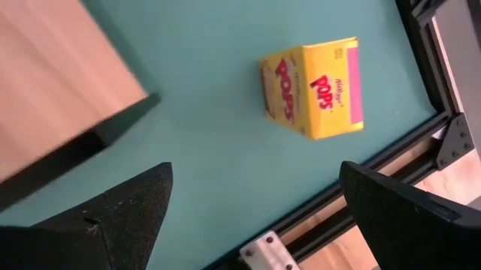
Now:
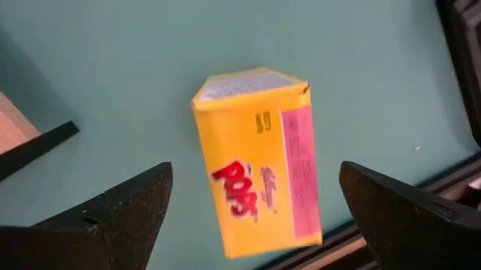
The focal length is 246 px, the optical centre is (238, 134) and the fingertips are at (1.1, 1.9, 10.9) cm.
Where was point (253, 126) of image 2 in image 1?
[333, 55]
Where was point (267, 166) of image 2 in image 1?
[339, 77]
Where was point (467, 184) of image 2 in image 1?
[430, 135]
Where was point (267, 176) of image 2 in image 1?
[339, 84]
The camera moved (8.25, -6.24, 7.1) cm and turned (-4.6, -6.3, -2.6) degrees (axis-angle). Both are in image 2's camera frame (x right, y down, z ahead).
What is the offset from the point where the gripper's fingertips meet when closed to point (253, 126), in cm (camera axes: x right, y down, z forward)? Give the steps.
In image 1: (333, 55)
Lens distortion: small
Corrected for the turn = (333, 55) rotated by (4.6, 6.3, 2.6) degrees = (373, 33)
Parallax in x = 373 − 253 = 120 px
Pixels from centre = 373 − 238 = 135 px
Depth = (focal length × move right − pixels from centre × move ahead) / parallax = (246 × 8.25 − 135 × 7.1) / 120 = (2029.5 − 958.5) / 120 = 1071 / 120 = 8.9 cm
Right of the camera = (x − centre x) × depth / focal length = (253 − 238) × 8.9 / 246 = 0.5 cm
Down from the camera = (y − centre y) × depth / focal length = (126 − 134) × 8.9 / 246 = -0.3 cm
Offset = (right, down, depth) − fingertips = (0.5, -0.3, 8.9) − (1.1, 1.9, 10.9) = (-0.6, -2.2, -2.0) cm
If I closed now, would that point be between the fingertips? no
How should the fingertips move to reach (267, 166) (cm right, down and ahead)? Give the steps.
In image 1: (339, 77)
Lens distortion: small
Corrected for the turn = (339, 77) rotated by (4.6, 6.3, 2.6) degrees = (378, 58)
Parallax in x = 378 − 267 = 111 px
Pixels from centre = 378 − 238 = 140 px
Depth = (focal length × move right − pixels from centre × move ahead) / parallax = (246 × 8.25 − 140 × 7.1) / 111 = (2029.5 − 994) / 111 = 1035.5 / 111 = 9.3 cm
Right of the camera = (x − centre x) × depth / focal length = (267 − 238) × 9.3 / 246 = 1.1 cm
Down from the camera = (y − centre y) × depth / focal length = (166 − 134) × 9.3 / 246 = 1.2 cm
Offset = (right, down, depth) − fingertips = (1.1, 1.2, 9.3) − (1.1, 1.9, 10.9) = (0.0, -0.7, -1.6) cm
If I closed now, would that point be between the fingertips? maybe
